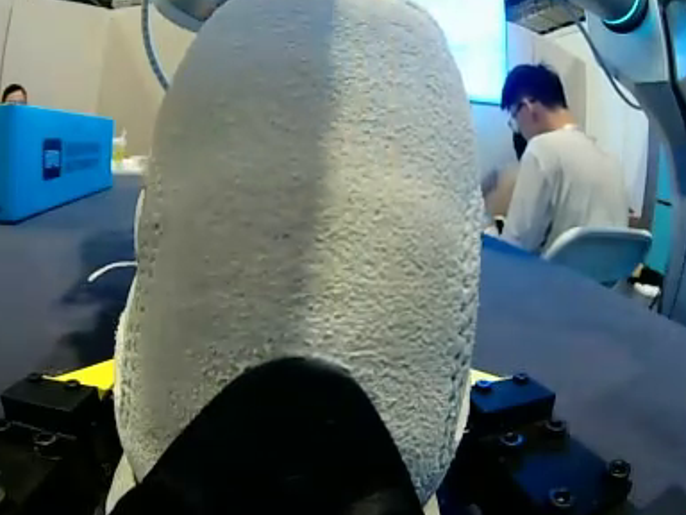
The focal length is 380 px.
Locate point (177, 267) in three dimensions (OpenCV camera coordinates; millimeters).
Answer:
(-26, 2, 55)

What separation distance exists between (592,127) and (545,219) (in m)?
2.464

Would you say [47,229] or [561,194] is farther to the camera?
[561,194]

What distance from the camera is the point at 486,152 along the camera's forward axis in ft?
6.226

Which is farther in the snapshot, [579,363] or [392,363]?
[579,363]

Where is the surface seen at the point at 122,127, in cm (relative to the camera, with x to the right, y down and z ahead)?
(-151.7, -88.4, 218.6)

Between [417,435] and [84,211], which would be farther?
[84,211]

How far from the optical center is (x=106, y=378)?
76 millimetres

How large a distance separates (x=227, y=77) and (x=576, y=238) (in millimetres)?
902

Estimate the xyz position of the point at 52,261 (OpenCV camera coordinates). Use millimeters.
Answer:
(-229, 10, 238)

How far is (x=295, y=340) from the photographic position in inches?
2.10

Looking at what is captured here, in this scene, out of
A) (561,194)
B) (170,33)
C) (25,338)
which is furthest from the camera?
(170,33)

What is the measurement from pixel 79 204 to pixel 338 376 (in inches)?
21.91

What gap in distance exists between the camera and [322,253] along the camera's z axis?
5.5 cm

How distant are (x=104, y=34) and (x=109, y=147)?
89.73 inches

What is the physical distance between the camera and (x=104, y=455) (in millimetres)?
63

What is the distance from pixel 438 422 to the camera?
0.193 ft

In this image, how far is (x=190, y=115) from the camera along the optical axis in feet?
0.184

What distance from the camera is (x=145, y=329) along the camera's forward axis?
0.056 metres

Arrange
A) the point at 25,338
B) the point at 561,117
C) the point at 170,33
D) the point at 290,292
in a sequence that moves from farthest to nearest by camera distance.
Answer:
the point at 170,33 → the point at 561,117 → the point at 25,338 → the point at 290,292

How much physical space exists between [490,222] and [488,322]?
1515 millimetres

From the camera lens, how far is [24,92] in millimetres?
1365

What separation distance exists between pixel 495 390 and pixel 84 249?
0.333m
